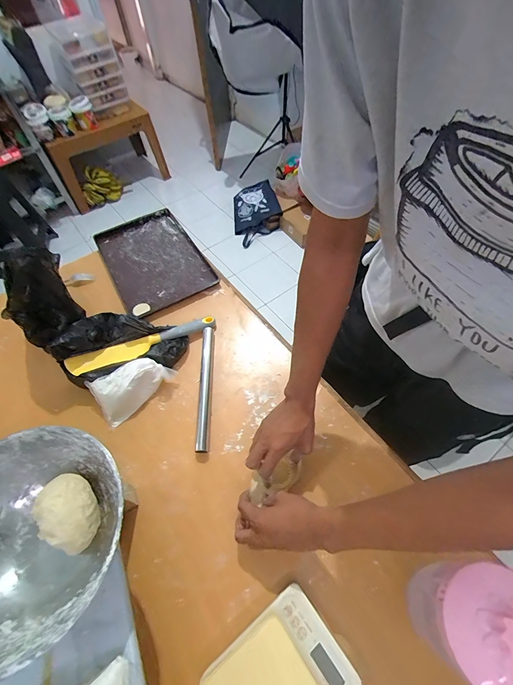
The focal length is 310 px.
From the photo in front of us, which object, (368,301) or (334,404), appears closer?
(368,301)

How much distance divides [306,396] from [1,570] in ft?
1.434

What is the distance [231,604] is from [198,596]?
2.07 inches

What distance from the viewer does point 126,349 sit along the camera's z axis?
0.654 m

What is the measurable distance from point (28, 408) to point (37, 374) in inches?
3.03

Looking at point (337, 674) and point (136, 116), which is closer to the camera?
point (337, 674)

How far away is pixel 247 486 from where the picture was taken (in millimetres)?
542

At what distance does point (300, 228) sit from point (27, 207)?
1.551 m

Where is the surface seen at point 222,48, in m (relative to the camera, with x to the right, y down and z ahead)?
(-0.188, -1.608, 1.680)

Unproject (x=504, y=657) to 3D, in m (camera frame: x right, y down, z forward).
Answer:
(0.244, 0.309, 0.302)

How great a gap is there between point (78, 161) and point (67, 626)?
233.9 cm

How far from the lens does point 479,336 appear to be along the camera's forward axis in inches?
11.43

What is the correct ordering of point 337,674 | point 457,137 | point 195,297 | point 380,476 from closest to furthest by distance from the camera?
point 457,137 < point 337,674 < point 380,476 < point 195,297

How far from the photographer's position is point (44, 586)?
35.2 centimetres

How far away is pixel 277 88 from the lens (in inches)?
81.53

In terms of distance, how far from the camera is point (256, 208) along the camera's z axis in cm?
202.2

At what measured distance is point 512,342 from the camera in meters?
0.258

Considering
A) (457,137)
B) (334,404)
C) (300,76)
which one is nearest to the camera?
(457,137)

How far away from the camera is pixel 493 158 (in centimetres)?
19.6

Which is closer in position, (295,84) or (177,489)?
(177,489)

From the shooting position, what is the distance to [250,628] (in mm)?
424

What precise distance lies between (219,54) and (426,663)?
2.481 m

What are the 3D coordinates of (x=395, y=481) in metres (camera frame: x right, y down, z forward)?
(0.240, 0.239, 0.530)
